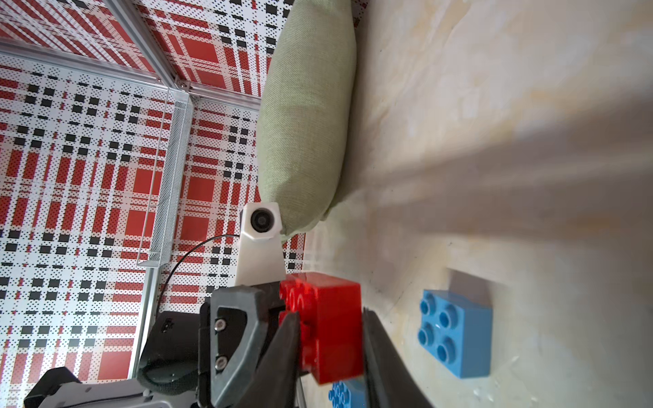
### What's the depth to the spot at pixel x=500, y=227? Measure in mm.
Around 123 mm.

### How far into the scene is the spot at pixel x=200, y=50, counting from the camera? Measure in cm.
Roughly 57.2 cm from the viewpoint.

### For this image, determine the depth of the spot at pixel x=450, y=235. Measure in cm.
I'd estimate 15.6 cm.

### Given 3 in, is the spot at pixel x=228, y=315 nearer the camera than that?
no

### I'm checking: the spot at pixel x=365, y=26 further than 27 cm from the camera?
yes

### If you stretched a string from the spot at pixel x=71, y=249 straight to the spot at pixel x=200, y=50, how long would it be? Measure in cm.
About 60.4 cm apart.

